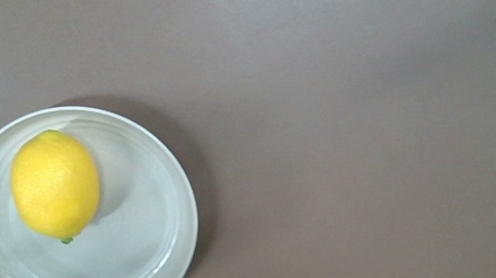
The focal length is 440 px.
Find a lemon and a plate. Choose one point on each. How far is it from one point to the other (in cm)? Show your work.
Lemon: at (55, 179), depth ~ 31.8 cm
Plate: at (127, 260), depth ~ 38.7 cm
Offset in the image plane ~ 8.7 cm
Depth offset = 38.7 - 31.8 = 6.9 cm
Straight-line distance = sqrt(offset in the image plane**2 + depth offset**2) = sqrt(8.7**2 + 6.9**2) = 11.1 cm
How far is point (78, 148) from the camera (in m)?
0.337
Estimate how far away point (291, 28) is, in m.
0.367
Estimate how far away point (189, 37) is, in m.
0.365
